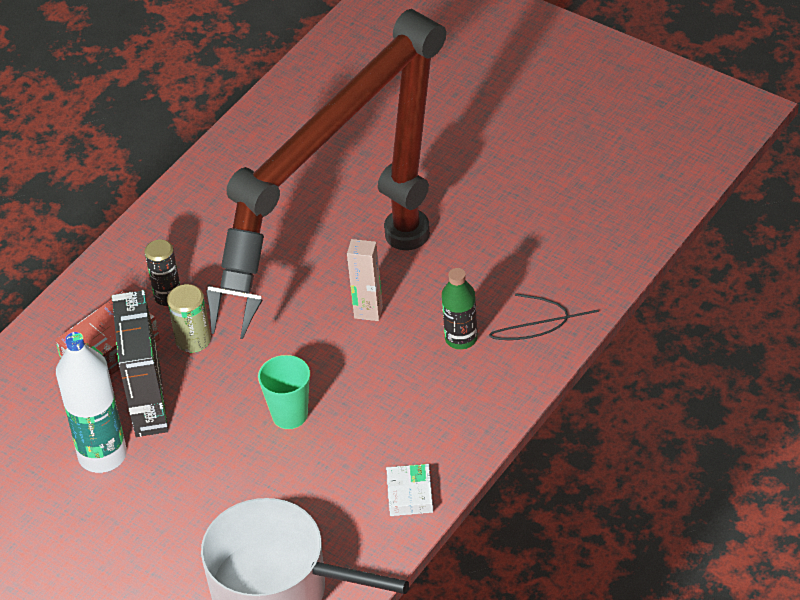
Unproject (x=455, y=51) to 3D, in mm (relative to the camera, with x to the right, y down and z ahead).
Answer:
(113, -507, 5043)

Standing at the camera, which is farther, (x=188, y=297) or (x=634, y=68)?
(x=634, y=68)

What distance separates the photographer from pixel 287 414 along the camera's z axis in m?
4.37

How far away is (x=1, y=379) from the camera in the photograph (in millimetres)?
4529

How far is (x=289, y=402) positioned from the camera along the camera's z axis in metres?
4.34

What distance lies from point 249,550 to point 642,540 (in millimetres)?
1272

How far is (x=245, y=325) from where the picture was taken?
439.0cm

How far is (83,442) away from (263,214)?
513 mm

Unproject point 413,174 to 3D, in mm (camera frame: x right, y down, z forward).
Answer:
(25, -232, 4567)

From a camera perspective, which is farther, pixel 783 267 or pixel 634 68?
pixel 783 267

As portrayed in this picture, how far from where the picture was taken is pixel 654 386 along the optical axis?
551.6 centimetres

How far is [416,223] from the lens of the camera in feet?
15.29

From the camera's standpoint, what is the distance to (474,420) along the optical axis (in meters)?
4.39

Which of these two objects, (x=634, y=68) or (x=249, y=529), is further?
(x=634, y=68)

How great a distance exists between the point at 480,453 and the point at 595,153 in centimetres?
77.1

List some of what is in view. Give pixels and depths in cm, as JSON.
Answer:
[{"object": "can", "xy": [189, 318], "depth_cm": 446.8}]

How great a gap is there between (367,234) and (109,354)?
567mm

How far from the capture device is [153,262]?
4531mm
